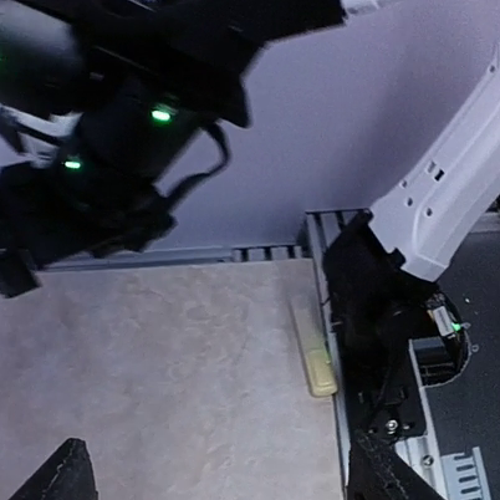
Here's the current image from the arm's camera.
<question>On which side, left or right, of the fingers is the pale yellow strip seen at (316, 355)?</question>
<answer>Hmm, right.</answer>
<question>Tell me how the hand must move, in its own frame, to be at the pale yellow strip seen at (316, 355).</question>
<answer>It's 9.8 cm right, 18.9 cm down and 25.4 cm forward.</answer>
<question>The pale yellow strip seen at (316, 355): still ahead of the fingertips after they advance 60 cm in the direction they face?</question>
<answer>nope</answer>
